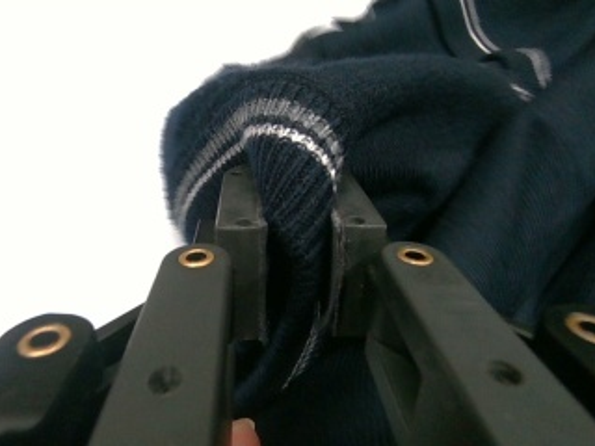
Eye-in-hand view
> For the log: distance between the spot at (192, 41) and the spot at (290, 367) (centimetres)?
They're about 21.0 centimetres apart.
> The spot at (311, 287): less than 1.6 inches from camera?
no
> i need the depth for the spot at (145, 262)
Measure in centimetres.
Somewhere near 15.7 centimetres.
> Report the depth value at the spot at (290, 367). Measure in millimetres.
Looks like 104 millimetres.
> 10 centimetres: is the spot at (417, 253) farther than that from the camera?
no
